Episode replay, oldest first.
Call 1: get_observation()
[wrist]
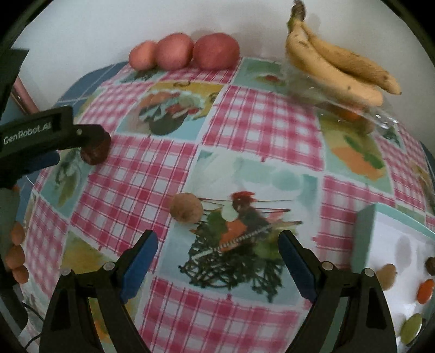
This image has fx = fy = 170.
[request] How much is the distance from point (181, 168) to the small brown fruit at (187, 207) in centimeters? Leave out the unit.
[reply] 4.6
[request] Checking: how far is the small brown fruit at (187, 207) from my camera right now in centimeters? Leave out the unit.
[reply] 11.7
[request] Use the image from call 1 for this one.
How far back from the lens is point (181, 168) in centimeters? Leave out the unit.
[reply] 14.9
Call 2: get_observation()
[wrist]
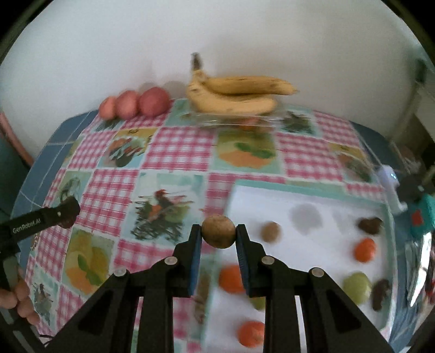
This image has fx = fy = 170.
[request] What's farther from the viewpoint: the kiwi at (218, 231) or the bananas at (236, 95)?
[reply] bananas
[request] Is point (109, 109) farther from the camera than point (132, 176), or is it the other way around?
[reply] point (109, 109)
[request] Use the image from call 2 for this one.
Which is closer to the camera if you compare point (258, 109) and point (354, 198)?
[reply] point (354, 198)
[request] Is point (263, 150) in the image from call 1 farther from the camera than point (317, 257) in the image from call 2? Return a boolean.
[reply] false
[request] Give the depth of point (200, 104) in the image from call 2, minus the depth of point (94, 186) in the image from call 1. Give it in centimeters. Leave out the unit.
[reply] 11.2
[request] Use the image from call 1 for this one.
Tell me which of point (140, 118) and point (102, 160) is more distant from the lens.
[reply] point (140, 118)
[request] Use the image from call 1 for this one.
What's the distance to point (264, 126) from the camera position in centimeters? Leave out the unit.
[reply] 16.1
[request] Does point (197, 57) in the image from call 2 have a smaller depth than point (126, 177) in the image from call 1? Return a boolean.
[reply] false
